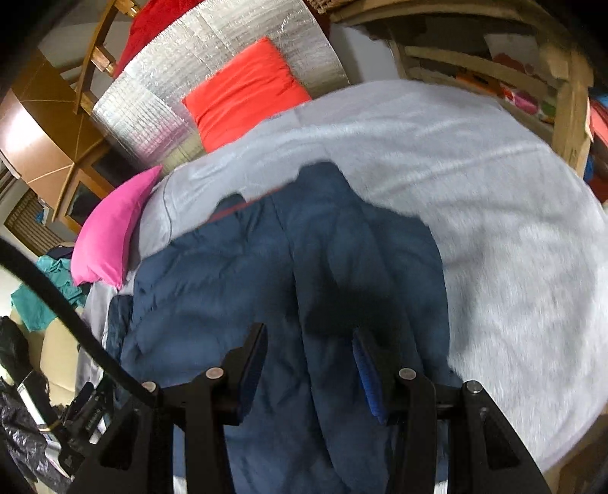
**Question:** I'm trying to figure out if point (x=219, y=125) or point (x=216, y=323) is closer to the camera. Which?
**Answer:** Point (x=216, y=323).

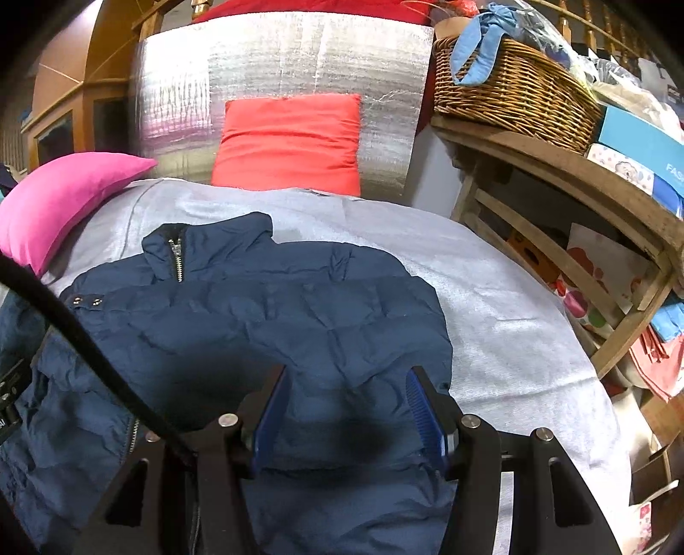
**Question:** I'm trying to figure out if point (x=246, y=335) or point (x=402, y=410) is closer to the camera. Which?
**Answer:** Point (x=402, y=410).

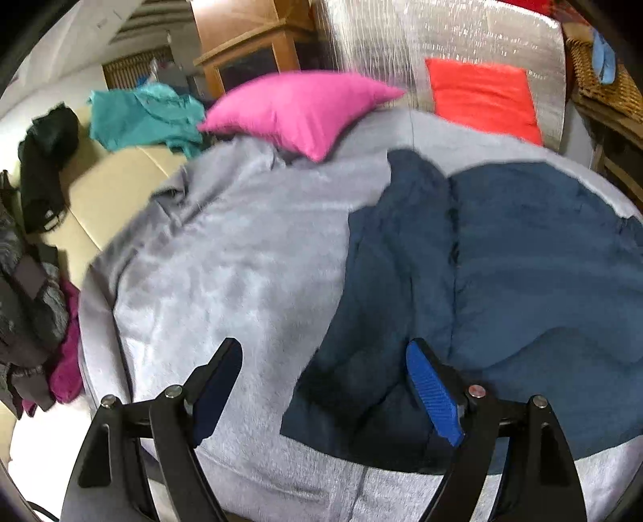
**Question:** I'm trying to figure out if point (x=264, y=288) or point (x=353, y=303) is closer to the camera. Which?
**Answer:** Point (x=353, y=303).

